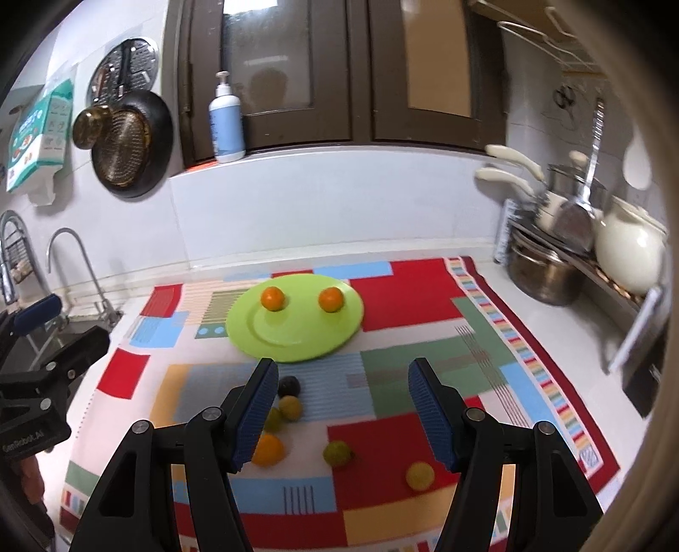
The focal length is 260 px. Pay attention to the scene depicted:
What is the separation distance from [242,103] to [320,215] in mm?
300

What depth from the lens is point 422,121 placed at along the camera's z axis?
45.6 cm

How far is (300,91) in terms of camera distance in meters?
0.407

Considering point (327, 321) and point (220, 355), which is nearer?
point (220, 355)

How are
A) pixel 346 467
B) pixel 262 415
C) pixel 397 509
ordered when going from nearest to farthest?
pixel 262 415, pixel 397 509, pixel 346 467

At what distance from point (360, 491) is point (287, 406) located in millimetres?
120

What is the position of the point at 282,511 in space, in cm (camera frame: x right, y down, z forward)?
(-5.7, 20.5, 17.6)

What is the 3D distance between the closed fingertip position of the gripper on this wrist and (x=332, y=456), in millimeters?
146

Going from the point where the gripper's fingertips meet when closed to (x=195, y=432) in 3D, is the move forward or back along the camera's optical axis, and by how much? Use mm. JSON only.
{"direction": "back", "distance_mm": 69}

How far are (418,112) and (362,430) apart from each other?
58.1 cm

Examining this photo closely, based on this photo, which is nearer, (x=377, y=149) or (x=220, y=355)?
(x=220, y=355)

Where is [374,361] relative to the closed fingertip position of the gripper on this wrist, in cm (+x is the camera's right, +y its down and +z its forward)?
(4.1, 5.7, 21.1)

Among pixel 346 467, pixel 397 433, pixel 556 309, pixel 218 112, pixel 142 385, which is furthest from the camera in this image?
pixel 556 309

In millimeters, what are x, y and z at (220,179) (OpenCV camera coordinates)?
(-230, -209, 416)

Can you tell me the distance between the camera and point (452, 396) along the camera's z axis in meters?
0.083

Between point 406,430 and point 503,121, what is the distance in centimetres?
69.1

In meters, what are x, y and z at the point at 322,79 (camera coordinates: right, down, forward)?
(-0.041, -0.420, 0.390)

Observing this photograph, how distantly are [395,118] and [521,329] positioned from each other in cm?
47.5

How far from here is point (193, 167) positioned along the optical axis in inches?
16.89

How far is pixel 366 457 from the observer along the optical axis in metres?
0.228

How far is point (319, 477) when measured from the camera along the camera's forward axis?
0.687 ft

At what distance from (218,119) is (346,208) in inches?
12.04

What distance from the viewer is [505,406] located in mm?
257

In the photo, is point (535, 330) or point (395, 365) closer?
point (395, 365)

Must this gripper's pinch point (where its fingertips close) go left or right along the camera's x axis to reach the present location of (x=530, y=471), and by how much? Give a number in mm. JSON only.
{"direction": "right", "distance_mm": 54}

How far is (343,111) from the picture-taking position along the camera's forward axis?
0.434 meters

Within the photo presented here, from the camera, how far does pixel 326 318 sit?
16.28 inches
